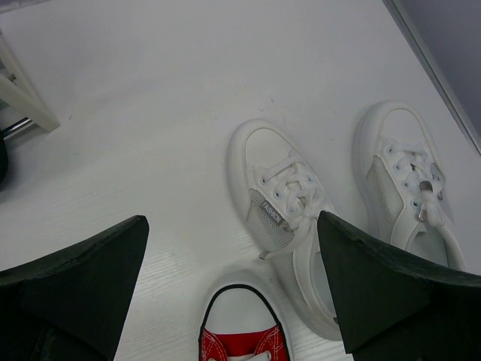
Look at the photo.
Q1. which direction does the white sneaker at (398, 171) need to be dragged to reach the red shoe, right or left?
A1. left

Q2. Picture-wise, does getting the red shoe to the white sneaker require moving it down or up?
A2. up

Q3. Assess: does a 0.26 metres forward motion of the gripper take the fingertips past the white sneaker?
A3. Yes.

